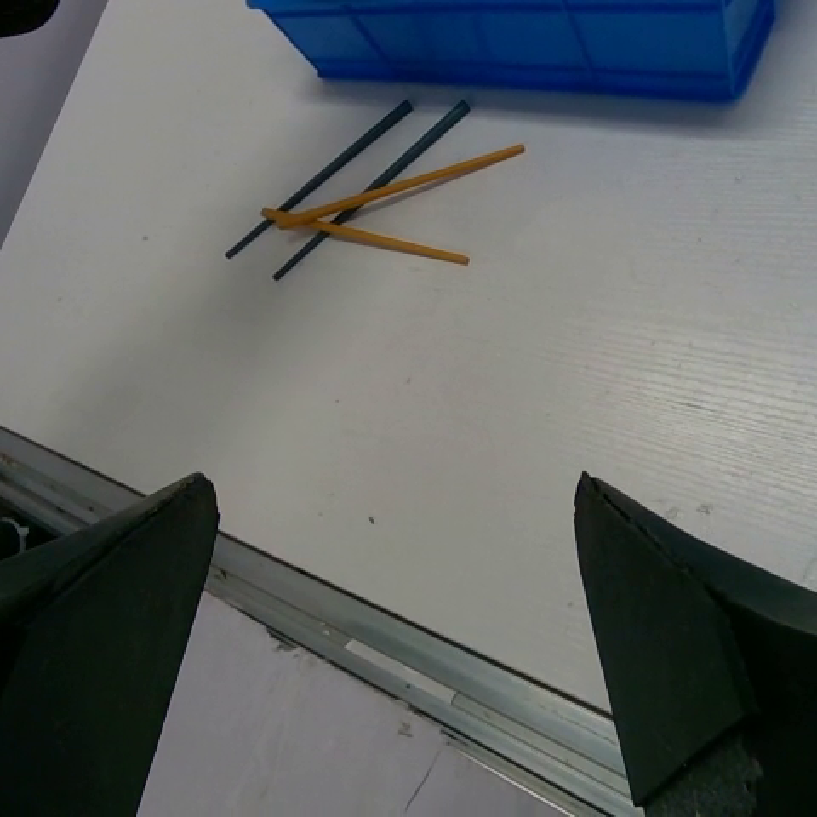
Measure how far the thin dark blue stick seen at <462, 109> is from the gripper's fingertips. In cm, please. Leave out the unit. 38.4
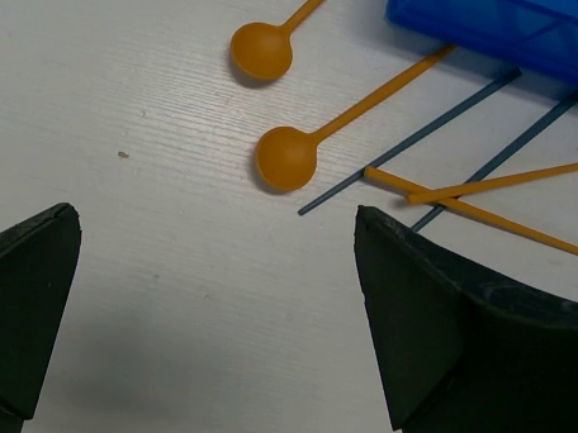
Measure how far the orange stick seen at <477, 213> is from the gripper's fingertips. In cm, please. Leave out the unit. 24.9
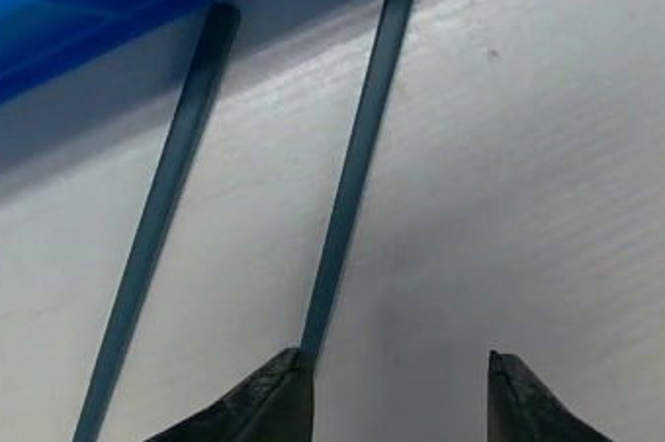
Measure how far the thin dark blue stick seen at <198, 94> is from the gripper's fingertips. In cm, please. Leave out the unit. 8.7
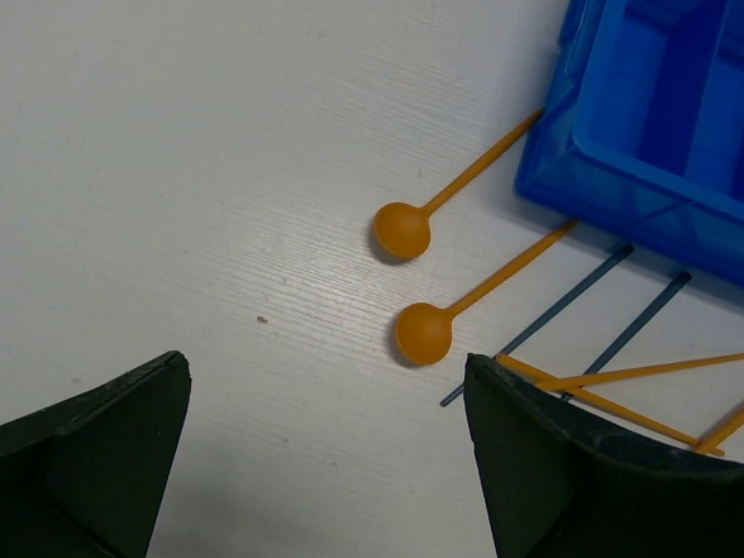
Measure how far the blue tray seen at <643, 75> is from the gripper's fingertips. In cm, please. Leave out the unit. 39.3
